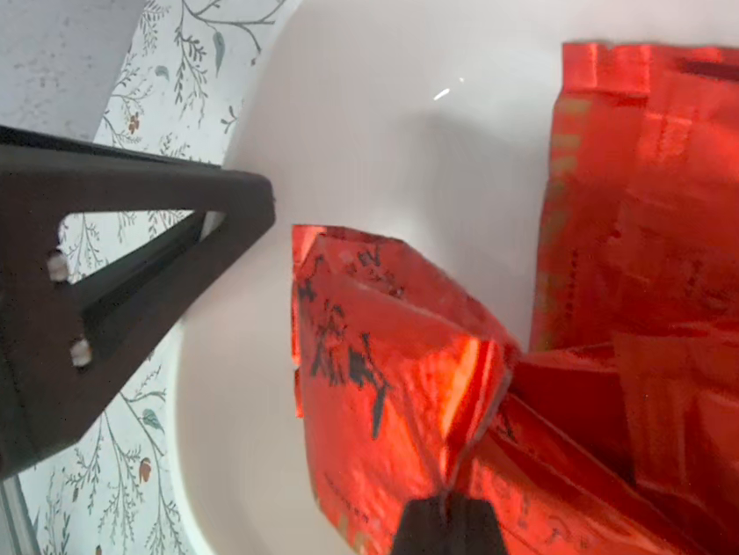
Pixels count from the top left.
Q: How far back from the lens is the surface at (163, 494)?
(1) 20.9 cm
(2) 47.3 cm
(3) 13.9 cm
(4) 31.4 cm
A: (4) 31.4 cm
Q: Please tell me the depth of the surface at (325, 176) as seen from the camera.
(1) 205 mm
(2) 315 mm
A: (1) 205 mm
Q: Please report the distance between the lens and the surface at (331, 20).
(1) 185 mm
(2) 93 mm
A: (1) 185 mm
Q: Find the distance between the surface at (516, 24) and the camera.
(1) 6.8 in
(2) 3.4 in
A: (1) 6.8 in
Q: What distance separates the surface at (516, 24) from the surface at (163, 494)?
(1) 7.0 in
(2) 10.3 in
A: (2) 10.3 in
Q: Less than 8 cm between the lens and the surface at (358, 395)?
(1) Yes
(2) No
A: (2) No
